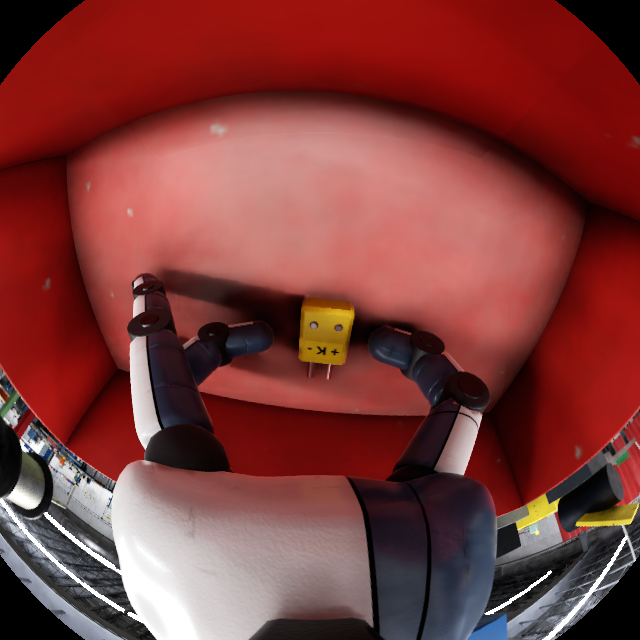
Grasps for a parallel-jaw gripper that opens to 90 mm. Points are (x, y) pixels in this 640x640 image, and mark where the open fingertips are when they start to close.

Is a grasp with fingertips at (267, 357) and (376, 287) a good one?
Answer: No

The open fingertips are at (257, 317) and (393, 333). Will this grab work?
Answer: No

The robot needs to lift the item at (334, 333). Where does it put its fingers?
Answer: [[322, 377], [329, 258]]

